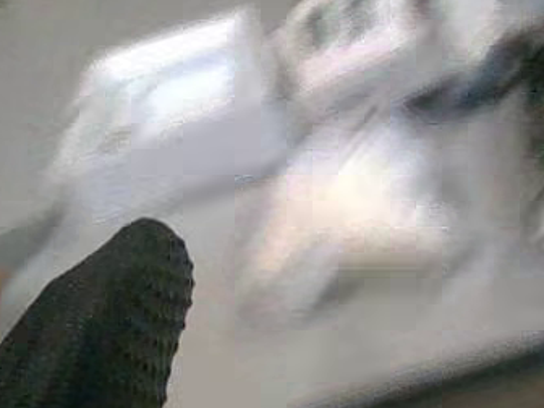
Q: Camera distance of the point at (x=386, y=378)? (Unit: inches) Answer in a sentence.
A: The distance from the camera to the point at (x=386, y=378) is 7.6 inches.
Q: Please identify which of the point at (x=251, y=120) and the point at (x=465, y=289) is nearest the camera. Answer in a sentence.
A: Between the point at (x=251, y=120) and the point at (x=465, y=289), the lens is nearest to the point at (x=465, y=289).
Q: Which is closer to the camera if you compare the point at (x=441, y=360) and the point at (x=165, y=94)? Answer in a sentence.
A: Of the point at (x=441, y=360) and the point at (x=165, y=94), the one in front from the camera's view is the point at (x=441, y=360).
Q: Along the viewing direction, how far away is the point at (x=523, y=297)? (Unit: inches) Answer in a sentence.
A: The estimated depth of the point at (x=523, y=297) from the camera is 7.8 inches.
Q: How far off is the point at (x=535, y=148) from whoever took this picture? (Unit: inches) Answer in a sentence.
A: The point at (x=535, y=148) sits 8.3 inches from the camera.
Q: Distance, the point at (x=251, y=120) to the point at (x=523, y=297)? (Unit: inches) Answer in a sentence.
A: A string stretched from the point at (x=251, y=120) to the point at (x=523, y=297) would measure 5.6 inches.
